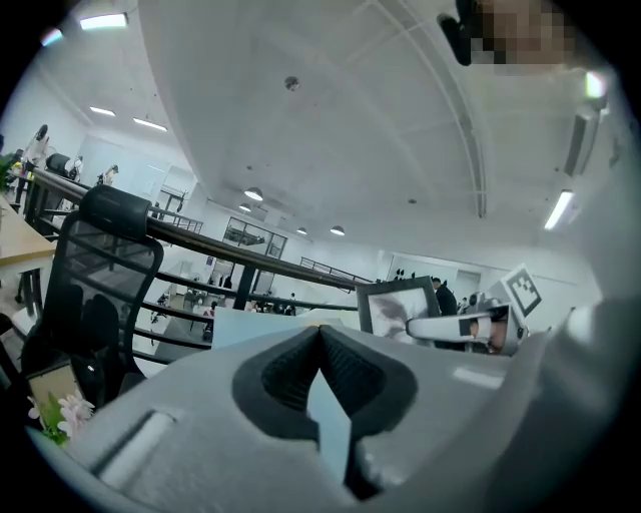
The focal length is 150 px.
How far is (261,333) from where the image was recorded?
494 mm

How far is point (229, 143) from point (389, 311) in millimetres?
4571

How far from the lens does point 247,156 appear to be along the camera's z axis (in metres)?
3.481

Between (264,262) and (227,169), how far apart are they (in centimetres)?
501.9

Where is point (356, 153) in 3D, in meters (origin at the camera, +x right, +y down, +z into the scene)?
(0.717, -1.947, 2.619)

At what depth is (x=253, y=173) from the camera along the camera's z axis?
13.800ft

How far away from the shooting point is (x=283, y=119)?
231.4cm

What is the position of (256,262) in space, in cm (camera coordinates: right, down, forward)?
(-31.5, 4.8, 72.4)

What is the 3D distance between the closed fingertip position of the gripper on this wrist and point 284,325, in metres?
0.597

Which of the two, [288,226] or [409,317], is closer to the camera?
[409,317]

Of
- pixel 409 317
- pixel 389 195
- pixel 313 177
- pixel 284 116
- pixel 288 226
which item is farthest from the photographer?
pixel 288 226

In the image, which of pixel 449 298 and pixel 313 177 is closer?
pixel 449 298

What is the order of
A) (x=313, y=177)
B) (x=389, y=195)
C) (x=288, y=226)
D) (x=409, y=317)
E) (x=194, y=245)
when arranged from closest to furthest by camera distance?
(x=409, y=317) < (x=194, y=245) < (x=389, y=195) < (x=313, y=177) < (x=288, y=226)

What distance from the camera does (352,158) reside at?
9.093ft

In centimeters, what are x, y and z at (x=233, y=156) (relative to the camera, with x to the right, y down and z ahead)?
(-242.3, -270.6, 349.8)

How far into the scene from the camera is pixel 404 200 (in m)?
3.283

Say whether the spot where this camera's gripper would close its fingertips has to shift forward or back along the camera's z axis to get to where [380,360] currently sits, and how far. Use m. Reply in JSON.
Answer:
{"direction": "back", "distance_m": 0.054}

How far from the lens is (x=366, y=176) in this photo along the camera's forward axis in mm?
3110

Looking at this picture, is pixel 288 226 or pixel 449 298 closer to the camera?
pixel 449 298

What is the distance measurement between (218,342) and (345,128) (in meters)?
3.133

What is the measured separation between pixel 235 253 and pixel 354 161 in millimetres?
3089

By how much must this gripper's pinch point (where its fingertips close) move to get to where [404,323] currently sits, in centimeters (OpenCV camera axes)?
(10.2, 3.9, 6.1)

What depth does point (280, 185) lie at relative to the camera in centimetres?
459.5

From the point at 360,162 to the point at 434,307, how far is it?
332.2 centimetres

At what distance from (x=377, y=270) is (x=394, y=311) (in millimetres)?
6320

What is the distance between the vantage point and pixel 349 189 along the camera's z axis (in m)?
3.740

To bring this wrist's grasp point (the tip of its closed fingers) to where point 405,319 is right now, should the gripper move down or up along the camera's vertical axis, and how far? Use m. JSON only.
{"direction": "down", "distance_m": 0.034}
